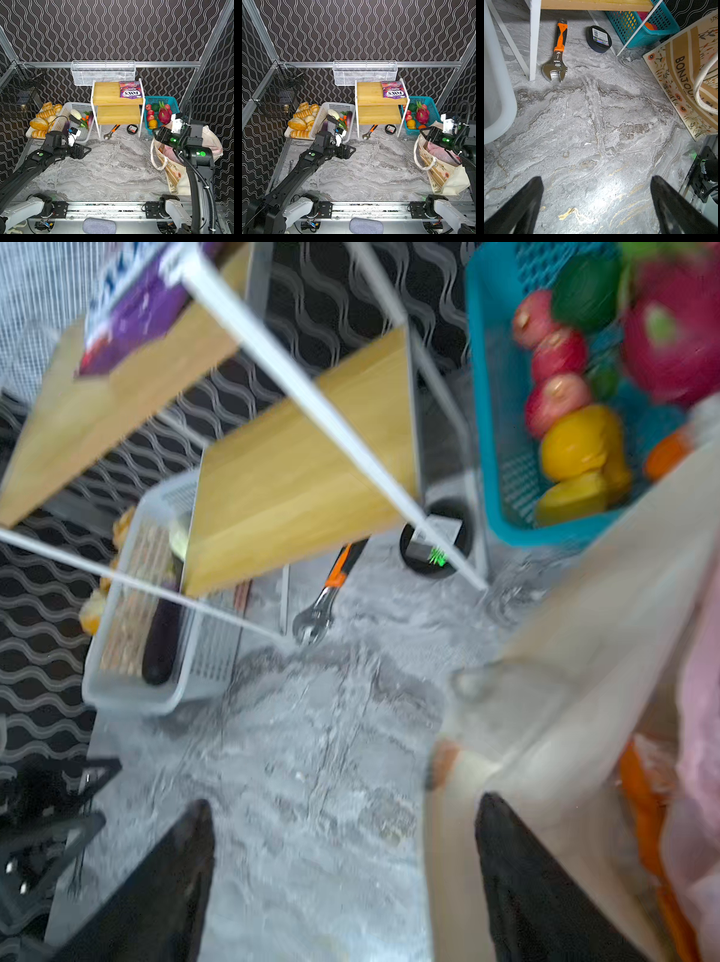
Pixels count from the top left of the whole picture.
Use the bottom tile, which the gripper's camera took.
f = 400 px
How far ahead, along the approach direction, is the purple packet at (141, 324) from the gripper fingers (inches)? 7.4 in
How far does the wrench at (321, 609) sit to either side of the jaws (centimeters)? 2.9 cm left
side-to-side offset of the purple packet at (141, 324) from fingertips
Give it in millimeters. 105 mm left
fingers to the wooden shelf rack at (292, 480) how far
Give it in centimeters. 34.3 cm
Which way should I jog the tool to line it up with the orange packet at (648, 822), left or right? right
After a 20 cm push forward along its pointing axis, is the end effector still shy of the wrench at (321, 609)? yes
